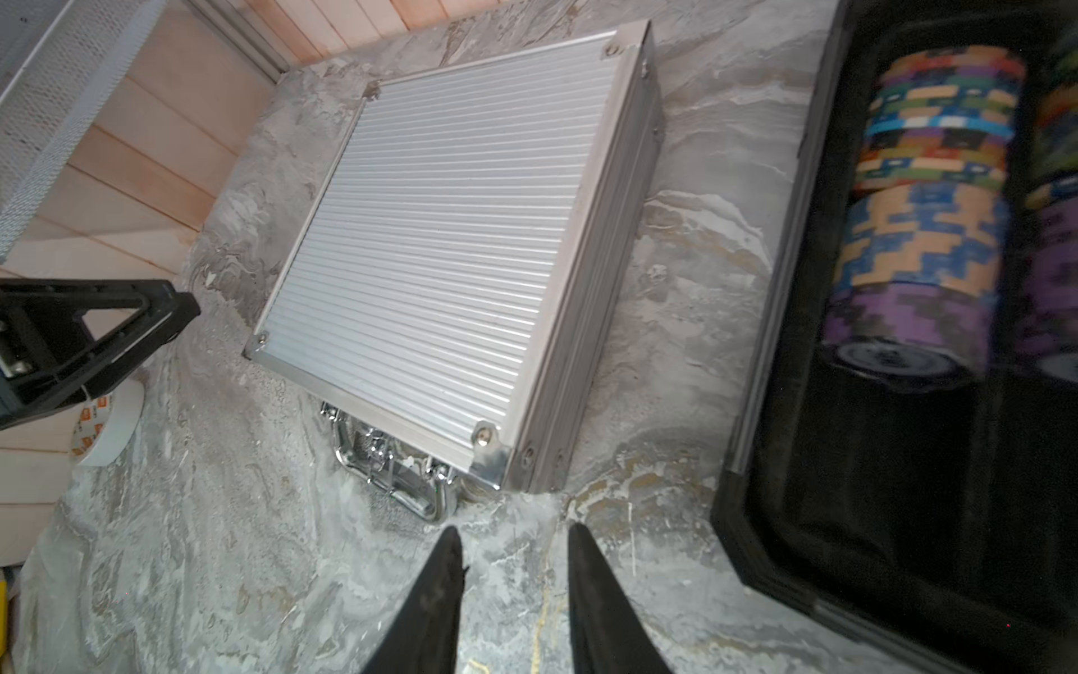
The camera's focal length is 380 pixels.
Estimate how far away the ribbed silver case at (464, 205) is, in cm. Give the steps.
Actual size ≈ 20.5 cm
Edge pixels: (398, 438), (508, 55)
Size in the image = √((508 − 398)² + (438 − 55)²) = 398 px
Depth = focal length × actual size ÷ size in the image = 380 × 20.5 ÷ 398 = 19.6 cm
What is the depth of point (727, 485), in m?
0.117
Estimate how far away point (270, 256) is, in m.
0.411
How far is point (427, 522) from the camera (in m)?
0.217
